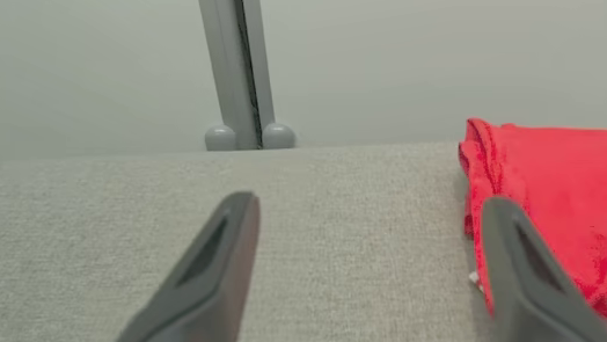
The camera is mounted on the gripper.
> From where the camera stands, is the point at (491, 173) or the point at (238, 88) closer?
The point at (491, 173).
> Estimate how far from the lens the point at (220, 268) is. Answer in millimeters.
88 millimetres.
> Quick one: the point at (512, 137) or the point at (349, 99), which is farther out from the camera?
The point at (349, 99).
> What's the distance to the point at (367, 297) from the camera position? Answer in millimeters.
258 millimetres.
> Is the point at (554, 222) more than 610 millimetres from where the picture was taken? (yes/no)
No.
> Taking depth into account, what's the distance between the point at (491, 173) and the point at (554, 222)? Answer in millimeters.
44 millimetres.
